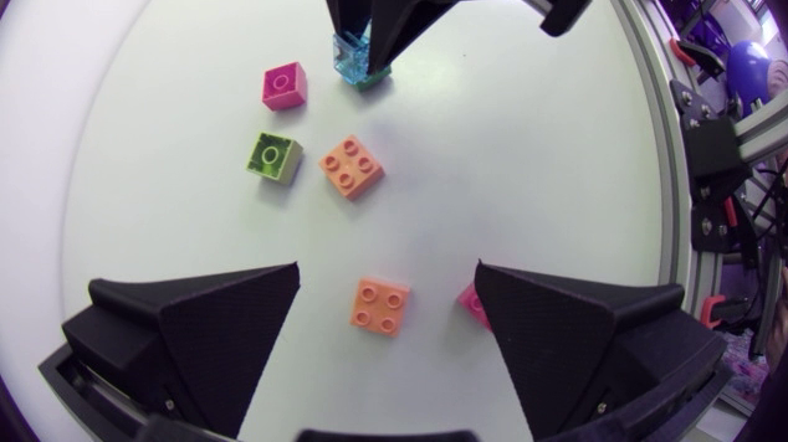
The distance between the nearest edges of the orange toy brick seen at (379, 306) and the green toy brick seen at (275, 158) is 0.085 m.
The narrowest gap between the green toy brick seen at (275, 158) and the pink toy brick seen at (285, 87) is 0.025 m.
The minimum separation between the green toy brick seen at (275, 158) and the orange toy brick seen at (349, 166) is 0.022 m.
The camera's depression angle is 82 degrees.
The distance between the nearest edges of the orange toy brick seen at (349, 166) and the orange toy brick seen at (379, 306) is 0.049 m.
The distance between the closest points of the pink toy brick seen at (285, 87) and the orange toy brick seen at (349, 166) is 0.056 m.
